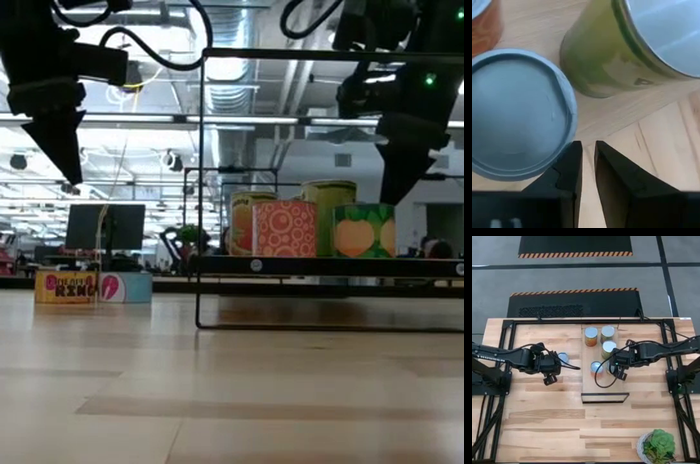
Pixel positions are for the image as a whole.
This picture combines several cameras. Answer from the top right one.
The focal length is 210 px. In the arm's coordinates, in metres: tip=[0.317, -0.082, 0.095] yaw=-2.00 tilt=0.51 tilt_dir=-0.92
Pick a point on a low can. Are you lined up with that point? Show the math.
Low can: pixel (510, 114)
Going straight down, the gripper lands at: (563, 144)
Gap right in the image: about -0.041 m
Gap up in the image: about 0.019 m
Image right, in the arm's axes = (cos(yaw), sin(yaw)) = (cos(-2.00), sin(-2.00)) = (-0.416, -0.909)
Image up, in the arm's axes = (-sin(yaw), cos(yaw)) = (0.909, -0.416)
Move = gap right * image right + gap up * image up = -0.041 * (-0.416, -0.909) + 0.019 * (0.909, -0.416) = (0.034, 0.029) m
Goal = tip + move = (0.317, -0.082) + (0.034, 0.029) = (0.351, -0.053) m
Distance to move = sqrt(0.034^2 + 0.029^2) = 0.045 m
Lined up (within 0.02 m)? 0.045 >= 0.02, so no
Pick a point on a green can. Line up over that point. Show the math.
Green can: pixel (662, 38)
Going straight down, the gripper lands at: (563, 144)
Gap right in the image: about 0.013 m
Gap up in the image: about 0.044 m
Image right, in the arm's axes = (cos(yaw), sin(yaw)) = (cos(-2.00), sin(-2.00)) = (-0.416, -0.909)
Image up, in the arm's axes = (-sin(yaw), cos(yaw)) = (0.909, -0.416)
Move = gap right * image right + gap up * image up = 0.013 * (-0.416, -0.909) + 0.044 * (0.909, -0.416) = (0.035, -0.030) m
Goal = tip + move = (0.317, -0.082) + (0.035, -0.030) = (0.352, -0.112) m
Distance to move = sqrt(0.035^2 + (-0.030)^2) = 0.046 m
Lined up to begin with (within 0.02 m)? 0.046 >= 0.02, so no
